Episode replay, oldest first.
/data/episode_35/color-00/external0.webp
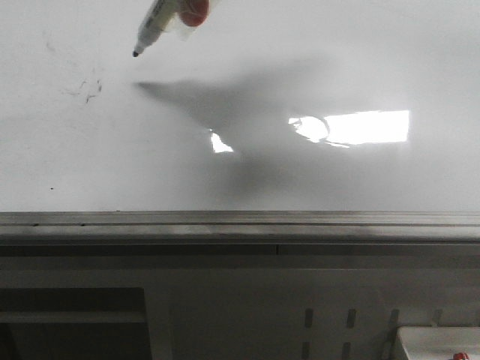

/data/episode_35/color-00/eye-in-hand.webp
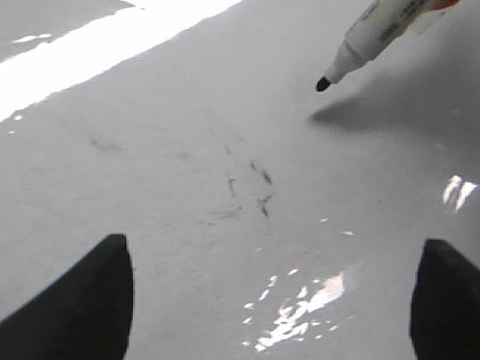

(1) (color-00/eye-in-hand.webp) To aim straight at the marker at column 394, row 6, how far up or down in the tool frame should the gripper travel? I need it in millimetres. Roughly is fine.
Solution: up: 37 mm
